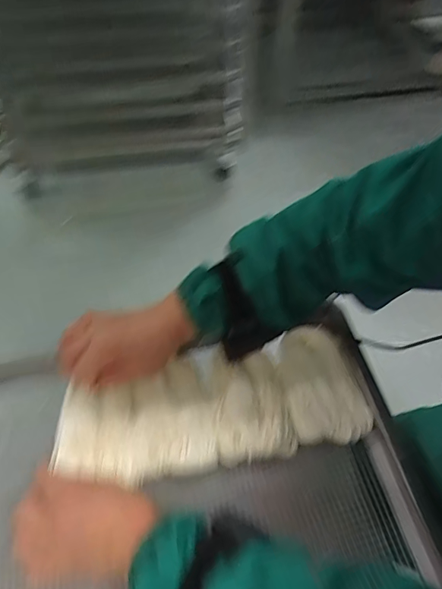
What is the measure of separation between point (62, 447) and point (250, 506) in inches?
7.98

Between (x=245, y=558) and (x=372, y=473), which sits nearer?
(x=245, y=558)

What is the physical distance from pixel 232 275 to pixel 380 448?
0.810 feet

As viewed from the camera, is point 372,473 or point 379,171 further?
point 372,473

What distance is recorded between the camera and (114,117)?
178.3 cm

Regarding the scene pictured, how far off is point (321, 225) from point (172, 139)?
54.94 inches

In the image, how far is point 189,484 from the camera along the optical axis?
17.13 inches

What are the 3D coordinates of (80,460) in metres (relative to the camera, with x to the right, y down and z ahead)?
(-0.143, 0.170, 0.436)

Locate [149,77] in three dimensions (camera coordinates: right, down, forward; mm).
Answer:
(-285, -872, 1711)

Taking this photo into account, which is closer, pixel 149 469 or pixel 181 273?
pixel 149 469

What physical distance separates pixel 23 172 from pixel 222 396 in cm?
151.4

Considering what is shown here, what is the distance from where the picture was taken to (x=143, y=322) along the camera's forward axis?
0.472m

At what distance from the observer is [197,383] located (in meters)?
0.489

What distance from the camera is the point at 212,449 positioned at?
0.446 meters

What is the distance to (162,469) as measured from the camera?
1.428 feet

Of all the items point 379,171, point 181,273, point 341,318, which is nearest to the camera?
point 379,171

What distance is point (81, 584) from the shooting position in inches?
14.97

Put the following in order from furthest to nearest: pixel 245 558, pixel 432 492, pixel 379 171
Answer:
pixel 432 492 → pixel 379 171 → pixel 245 558

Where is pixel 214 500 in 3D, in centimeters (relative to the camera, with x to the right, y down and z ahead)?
(-0.7, 21.1, 43.6)

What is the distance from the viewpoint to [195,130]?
1614mm

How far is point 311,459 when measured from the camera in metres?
0.455

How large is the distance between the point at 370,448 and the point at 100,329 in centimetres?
32.2

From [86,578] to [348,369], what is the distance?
1.118 ft
